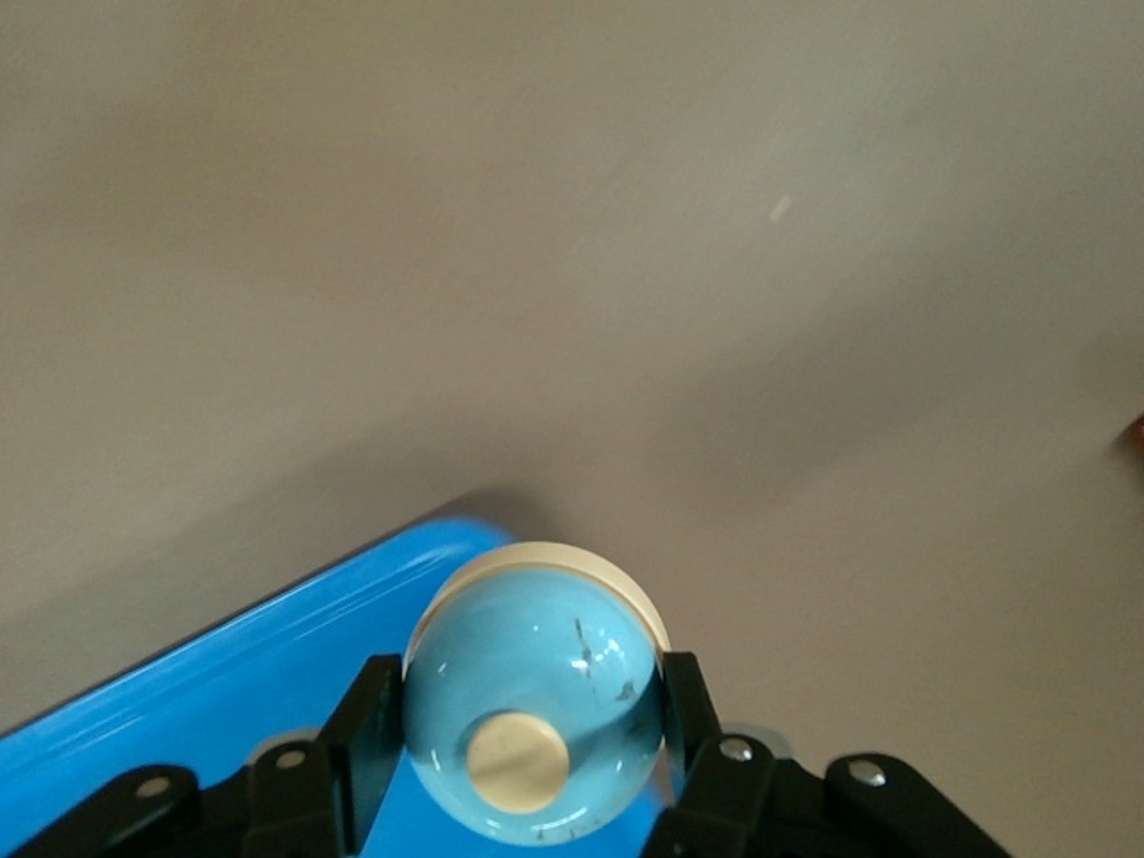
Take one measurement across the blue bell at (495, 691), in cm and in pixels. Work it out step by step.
Physical size ~ 5.4 cm
Edges: (405, 687), (660, 701)
Apparent size = sqrt((660 - 405)**2 + (701 - 687)**2) = 255 px
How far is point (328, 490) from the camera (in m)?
0.315
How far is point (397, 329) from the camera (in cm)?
30.8
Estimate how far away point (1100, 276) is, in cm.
31.6
